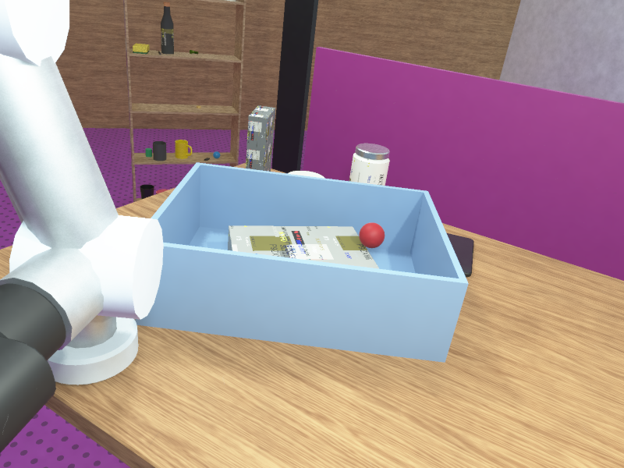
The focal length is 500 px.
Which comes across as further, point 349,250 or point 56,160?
point 349,250

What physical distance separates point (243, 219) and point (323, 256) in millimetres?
216

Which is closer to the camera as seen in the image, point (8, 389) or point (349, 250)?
point (8, 389)

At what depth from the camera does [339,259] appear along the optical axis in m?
0.731

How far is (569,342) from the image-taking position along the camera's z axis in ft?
2.342

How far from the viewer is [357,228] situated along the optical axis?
0.886 m

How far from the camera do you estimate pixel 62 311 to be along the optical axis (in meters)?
0.332

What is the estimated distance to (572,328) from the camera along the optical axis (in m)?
0.745

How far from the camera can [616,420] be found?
58.3 cm

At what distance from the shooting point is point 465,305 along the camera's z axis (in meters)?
0.770

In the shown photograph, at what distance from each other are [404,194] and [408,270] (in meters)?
0.129

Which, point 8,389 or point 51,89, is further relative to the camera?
point 51,89

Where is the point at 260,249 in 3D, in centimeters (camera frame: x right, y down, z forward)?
(-7.5, 2.2, 73.2)

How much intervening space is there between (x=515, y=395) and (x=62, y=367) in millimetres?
516

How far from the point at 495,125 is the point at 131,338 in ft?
3.247

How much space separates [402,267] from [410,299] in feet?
0.820

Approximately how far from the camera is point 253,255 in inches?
23.29

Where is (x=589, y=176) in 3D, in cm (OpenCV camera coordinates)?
(63.4, -13.1, 114.2)

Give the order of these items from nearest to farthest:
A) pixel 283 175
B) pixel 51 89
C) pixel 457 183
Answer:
pixel 51 89
pixel 283 175
pixel 457 183

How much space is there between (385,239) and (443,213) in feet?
1.691

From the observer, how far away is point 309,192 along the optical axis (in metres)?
0.860

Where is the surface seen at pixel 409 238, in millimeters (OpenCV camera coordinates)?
(174, 8, 889)

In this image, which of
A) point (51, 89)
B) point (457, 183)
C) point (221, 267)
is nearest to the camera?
point (51, 89)
